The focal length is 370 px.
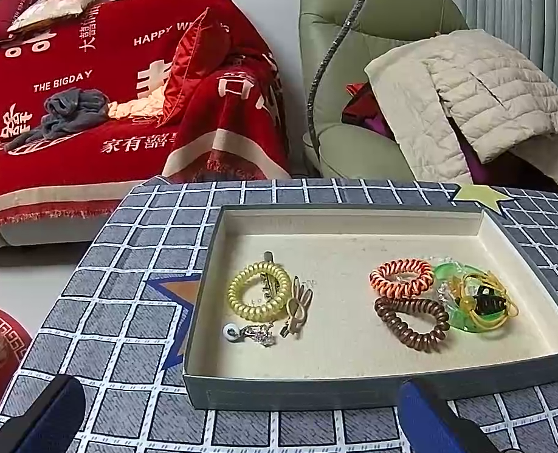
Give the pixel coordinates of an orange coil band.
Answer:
(400,275)

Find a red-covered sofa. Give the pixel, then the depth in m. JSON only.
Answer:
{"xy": [65, 116], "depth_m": 1.155}

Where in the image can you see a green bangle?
(471, 308)

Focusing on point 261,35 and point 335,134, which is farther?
point 261,35

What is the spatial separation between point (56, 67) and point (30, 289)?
98.6cm

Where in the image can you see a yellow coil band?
(258,291)

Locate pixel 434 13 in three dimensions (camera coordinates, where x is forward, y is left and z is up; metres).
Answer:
(1.198, -0.616, 0.835)

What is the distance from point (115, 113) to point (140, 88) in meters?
0.170

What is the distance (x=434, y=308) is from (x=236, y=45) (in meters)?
1.429

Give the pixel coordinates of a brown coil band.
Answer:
[411,323]

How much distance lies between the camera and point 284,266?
33.2 centimetres

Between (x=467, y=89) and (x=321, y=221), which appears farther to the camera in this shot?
(x=467, y=89)

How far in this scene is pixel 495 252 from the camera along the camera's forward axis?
0.346 m

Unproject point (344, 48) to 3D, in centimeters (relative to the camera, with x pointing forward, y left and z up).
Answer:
(117.2, -23.3, 61.0)

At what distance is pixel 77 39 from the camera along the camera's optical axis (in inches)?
52.49

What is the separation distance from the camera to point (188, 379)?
7.55 inches

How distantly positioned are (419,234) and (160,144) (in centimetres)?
80.8

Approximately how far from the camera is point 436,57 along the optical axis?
75.7cm

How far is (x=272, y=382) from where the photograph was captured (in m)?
0.190

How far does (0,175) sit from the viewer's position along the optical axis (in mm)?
993

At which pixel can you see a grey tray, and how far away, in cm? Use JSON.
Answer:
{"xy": [380, 393], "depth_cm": 19.9}

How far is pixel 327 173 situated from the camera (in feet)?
2.611

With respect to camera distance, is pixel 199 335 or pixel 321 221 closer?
pixel 199 335
